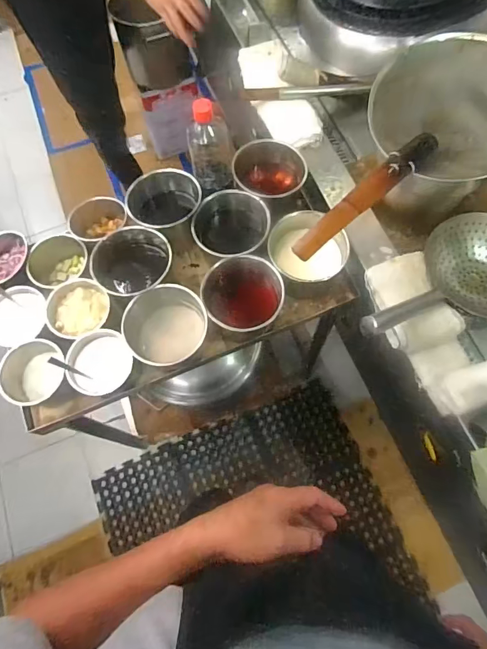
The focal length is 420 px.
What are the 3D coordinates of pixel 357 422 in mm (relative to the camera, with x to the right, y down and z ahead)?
(375, 324, 1397)

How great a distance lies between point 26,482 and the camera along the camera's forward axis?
1459 mm

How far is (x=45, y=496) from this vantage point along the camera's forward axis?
147.7 centimetres

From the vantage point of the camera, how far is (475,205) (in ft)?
3.127

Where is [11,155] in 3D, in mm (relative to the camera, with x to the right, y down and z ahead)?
(-998, -727, 1825)

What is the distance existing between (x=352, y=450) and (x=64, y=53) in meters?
1.505

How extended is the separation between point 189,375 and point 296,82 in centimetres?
79.4

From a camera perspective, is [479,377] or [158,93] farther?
[158,93]

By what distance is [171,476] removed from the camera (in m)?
1.383

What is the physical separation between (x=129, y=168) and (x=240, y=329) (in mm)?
1019

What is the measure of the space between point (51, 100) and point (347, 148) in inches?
55.39

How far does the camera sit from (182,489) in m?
1.373

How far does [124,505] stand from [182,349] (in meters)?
0.830

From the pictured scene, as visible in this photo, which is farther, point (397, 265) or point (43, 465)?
point (43, 465)

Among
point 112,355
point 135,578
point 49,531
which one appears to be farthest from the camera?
point 49,531

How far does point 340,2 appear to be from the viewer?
1.018 meters

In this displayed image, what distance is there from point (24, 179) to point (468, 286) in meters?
1.771

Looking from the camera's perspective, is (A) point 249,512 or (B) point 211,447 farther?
(B) point 211,447

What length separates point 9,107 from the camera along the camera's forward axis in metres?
1.878

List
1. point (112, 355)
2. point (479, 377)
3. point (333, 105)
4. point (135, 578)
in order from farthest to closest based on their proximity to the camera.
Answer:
point (333, 105) → point (112, 355) → point (479, 377) → point (135, 578)

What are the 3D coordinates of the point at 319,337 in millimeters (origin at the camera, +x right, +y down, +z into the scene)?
(194, 33, 1081)

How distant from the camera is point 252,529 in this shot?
42.2 centimetres

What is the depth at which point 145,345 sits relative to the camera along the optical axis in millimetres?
805
